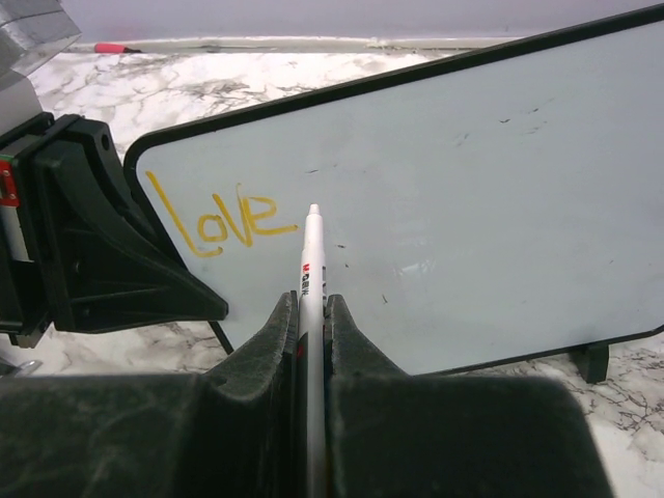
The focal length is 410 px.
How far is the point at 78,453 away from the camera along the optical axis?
0.031 meters

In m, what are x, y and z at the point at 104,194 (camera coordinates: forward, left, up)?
(0.201, 0.115, 0.029)

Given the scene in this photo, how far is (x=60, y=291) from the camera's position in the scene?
19.6 centimetres

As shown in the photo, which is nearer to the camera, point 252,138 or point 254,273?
point 252,138

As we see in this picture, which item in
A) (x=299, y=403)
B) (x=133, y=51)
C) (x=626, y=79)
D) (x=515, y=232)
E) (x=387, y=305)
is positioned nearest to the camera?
(x=299, y=403)

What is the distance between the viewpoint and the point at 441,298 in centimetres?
25.0

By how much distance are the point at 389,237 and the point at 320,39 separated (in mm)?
452

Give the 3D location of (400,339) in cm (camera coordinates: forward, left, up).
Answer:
(27.0, -4.4, -5.8)

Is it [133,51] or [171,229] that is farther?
[133,51]

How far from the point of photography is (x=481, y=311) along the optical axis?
10.19 inches

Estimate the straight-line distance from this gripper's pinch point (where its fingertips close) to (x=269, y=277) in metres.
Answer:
0.085

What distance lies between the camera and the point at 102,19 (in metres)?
0.648

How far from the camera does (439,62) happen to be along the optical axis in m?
0.165

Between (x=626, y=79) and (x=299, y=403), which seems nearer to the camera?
(x=299, y=403)

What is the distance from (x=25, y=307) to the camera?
190 mm

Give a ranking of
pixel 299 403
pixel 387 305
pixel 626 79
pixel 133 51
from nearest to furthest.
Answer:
pixel 299 403 < pixel 626 79 < pixel 387 305 < pixel 133 51

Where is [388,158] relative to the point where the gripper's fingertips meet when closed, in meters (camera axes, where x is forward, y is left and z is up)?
(0.039, -0.030, 0.063)

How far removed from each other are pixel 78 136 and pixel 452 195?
0.181 metres

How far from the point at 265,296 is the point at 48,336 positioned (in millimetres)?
288

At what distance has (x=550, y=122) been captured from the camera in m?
0.183

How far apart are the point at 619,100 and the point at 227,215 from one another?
189 mm

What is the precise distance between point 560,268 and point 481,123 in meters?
0.109

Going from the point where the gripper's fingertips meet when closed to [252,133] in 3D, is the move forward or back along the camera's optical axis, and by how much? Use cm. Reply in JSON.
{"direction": "forward", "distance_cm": 3.1}

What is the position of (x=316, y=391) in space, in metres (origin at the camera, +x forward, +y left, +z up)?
(0.104, 0.005, -0.036)

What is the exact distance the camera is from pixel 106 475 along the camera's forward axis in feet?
0.097

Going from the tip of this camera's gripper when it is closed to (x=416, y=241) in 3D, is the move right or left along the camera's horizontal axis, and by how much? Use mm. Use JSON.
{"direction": "right", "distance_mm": 50}

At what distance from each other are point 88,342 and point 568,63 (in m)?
0.424
